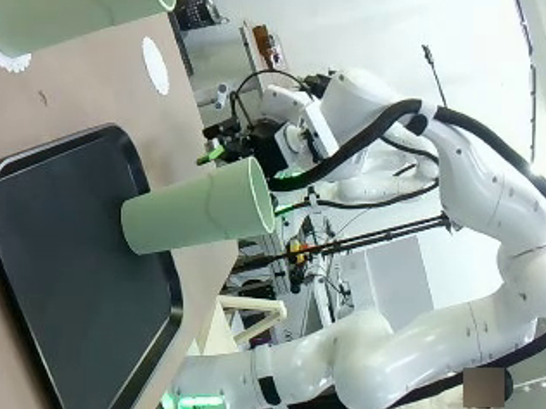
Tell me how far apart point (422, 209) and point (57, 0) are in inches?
90.19

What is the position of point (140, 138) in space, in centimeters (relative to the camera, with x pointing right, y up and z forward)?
(-17.4, 8.8, 81.6)

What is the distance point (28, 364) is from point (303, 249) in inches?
82.51

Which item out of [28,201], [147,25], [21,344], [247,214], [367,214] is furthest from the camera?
[367,214]

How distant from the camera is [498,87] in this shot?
3.207 metres

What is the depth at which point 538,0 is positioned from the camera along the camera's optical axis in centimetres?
367.6

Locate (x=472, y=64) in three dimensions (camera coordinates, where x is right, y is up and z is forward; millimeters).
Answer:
(1059, 735, 3142)

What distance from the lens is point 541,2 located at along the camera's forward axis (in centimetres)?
367.6

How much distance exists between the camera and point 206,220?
26.05 inches

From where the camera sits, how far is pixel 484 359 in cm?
93.6

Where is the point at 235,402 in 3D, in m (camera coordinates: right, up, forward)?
(-0.059, -0.341, 1.040)

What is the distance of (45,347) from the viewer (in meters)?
0.475

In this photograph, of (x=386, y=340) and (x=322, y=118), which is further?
(x=386, y=340)

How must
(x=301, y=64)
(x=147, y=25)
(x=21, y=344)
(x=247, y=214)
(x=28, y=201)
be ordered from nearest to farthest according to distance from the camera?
(x=21, y=344), (x=28, y=201), (x=247, y=214), (x=147, y=25), (x=301, y=64)

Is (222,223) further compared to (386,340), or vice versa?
(386,340)

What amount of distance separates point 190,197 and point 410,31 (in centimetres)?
269.2

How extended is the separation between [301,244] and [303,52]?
3.501ft

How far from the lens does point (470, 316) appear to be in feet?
3.088

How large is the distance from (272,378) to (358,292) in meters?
1.658

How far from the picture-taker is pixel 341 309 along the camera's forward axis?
2.685 m

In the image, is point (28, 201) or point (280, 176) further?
point (280, 176)

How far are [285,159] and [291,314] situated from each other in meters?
1.816

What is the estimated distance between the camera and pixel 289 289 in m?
2.643
